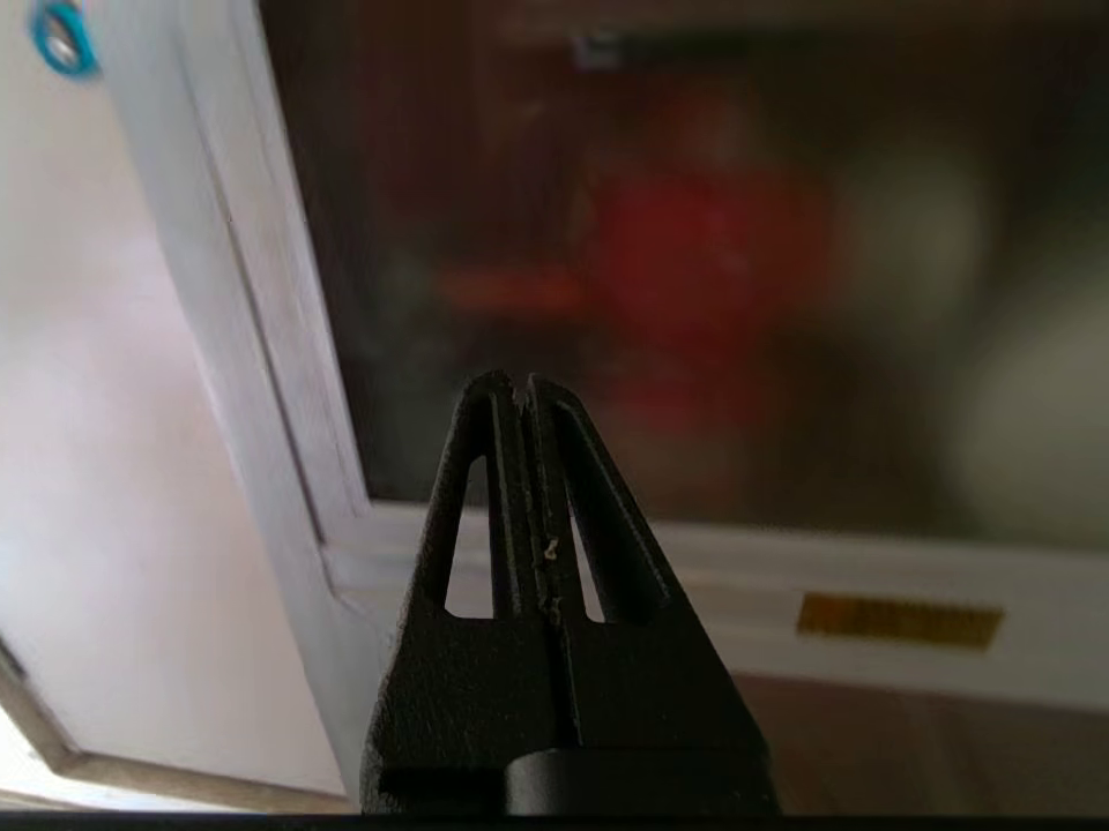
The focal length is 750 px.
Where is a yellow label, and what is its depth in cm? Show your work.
Pixel: (898, 620)
Endpoints: (799, 612), (996, 630)
Size in the image = sqrt((996 - 799)**2 + (630 - 612)**2) = 198 px
Actual size ~ 9.1 cm
Depth = focal length * actual size / size in the image = 750 * 9.1 / 198 = 34.5 cm
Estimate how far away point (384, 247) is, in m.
0.308
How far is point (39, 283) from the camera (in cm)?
63.9
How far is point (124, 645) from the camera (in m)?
0.958
